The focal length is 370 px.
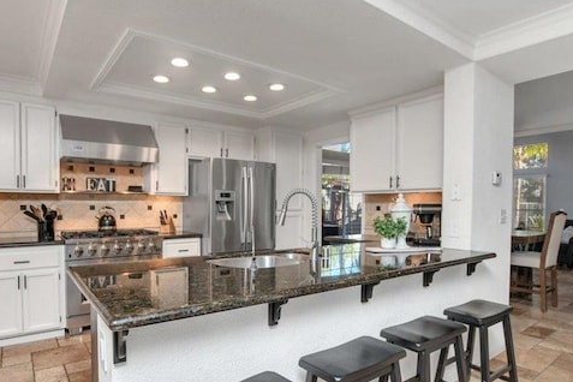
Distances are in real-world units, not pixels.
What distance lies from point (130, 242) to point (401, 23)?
307 centimetres

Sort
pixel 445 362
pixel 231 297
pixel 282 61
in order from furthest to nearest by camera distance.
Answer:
pixel 282 61 → pixel 445 362 → pixel 231 297

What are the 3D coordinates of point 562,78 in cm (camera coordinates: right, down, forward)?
(316, -128, 452)

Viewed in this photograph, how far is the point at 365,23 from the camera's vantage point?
2.37 m

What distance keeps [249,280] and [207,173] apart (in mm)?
2986

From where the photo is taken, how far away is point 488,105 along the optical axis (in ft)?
10.2

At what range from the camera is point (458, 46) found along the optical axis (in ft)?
9.18

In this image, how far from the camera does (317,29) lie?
8.03ft

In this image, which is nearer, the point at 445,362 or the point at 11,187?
the point at 445,362

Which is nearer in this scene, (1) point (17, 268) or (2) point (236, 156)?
(1) point (17, 268)

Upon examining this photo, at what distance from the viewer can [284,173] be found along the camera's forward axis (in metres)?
5.23

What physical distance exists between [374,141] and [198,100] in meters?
1.96

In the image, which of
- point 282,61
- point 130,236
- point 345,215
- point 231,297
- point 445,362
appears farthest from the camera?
point 345,215

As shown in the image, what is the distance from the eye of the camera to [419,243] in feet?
11.8

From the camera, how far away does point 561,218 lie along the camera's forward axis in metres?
4.70

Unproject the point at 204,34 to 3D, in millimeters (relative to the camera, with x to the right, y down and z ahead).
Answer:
(-540, -1023, 2496)

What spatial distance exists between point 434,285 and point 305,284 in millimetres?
1353

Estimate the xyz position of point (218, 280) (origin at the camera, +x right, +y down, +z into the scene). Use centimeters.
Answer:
(-30, 39, 157)

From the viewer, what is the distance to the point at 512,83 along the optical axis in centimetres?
339

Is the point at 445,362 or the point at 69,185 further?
the point at 69,185

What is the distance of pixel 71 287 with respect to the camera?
11.2 ft

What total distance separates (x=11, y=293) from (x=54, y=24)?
2.30 meters

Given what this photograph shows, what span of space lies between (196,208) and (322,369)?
3.29 meters
